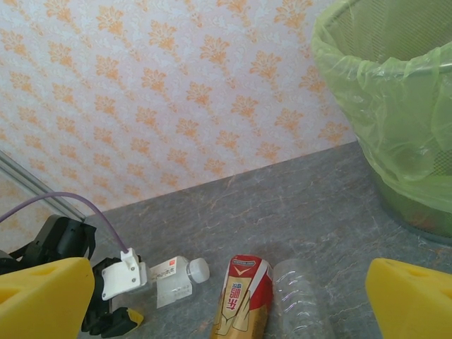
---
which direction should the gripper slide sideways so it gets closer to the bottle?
right
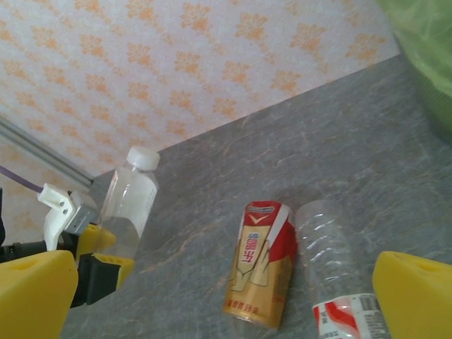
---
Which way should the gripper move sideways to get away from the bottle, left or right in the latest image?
left
